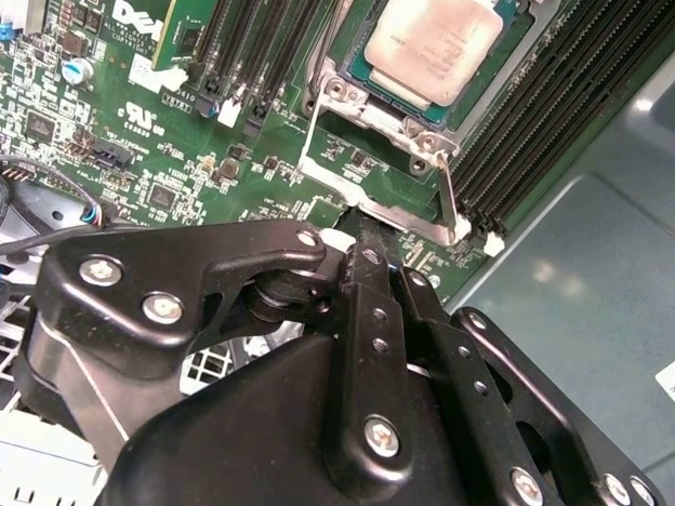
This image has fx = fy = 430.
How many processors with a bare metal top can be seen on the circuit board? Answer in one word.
One
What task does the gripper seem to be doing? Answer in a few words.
Working on a computer's CPU socket
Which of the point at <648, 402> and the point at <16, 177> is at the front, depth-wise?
the point at <648, 402>
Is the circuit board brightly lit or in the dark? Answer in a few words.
Brightly lit
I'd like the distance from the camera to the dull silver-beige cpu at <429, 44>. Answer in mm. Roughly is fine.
164 mm
